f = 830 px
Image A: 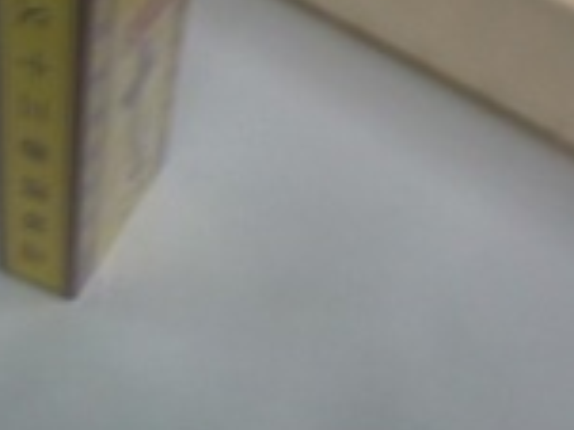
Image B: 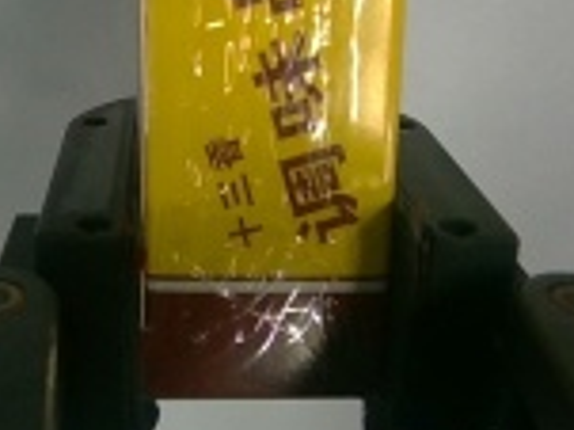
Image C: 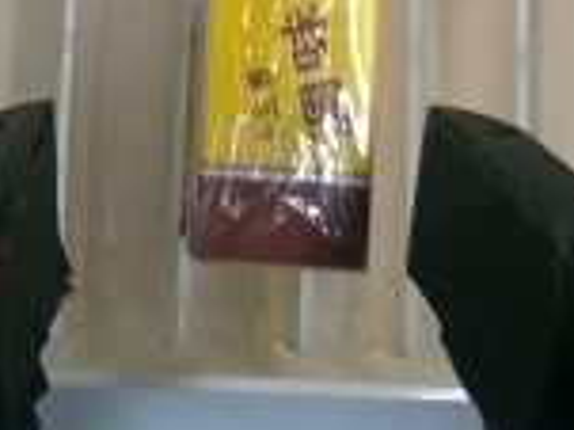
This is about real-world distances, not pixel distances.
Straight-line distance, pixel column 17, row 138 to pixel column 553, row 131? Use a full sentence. Going straight from pixel column 17, row 138 to pixel column 553, row 131 covers 18.1 cm.
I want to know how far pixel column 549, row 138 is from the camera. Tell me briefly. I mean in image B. The scene depth at pixel column 549, row 138 is 21.8 cm.
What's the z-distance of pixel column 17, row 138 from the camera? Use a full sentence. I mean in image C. The z-distance from the camera to pixel column 17, row 138 is 9.3 cm.
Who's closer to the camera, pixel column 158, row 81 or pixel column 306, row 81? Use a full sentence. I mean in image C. The nearer to the camera, of pixel column 158, row 81 and pixel column 306, row 81, is pixel column 306, row 81.
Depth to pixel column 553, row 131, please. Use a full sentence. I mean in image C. The camera sees pixel column 553, row 131 at a depth of 24.0 cm.
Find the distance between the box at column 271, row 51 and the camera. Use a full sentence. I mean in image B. In camera coordinates, the box at column 271, row 51 has a depth of 7.8 cm.
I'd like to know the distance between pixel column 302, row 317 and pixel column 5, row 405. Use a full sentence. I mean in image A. The direct distance between pixel column 302, row 317 and pixel column 5, row 405 works out to 7.7 cm.
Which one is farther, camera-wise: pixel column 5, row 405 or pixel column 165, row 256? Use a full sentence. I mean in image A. When pixel column 5, row 405 and pixel column 165, row 256 are compared by camera distance, the farther is pixel column 165, row 256.
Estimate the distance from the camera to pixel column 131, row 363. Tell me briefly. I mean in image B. The scene depth at pixel column 131, row 363 is 7.9 cm.
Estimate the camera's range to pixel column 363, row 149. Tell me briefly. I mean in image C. The depth of pixel column 363, row 149 is 11.0 cm.
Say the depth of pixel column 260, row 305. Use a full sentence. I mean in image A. Relative to the camera, pixel column 260, row 305 sits at a depth of 21.8 cm.
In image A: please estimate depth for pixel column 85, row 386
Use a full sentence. The estimated depth of pixel column 85, row 386 from the camera is 19.1 cm.
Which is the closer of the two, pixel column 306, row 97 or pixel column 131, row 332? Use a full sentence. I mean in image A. Comparing how far pixel column 306, row 97 and pixel column 131, row 332 are from the camera, the nearer is pixel column 131, row 332.
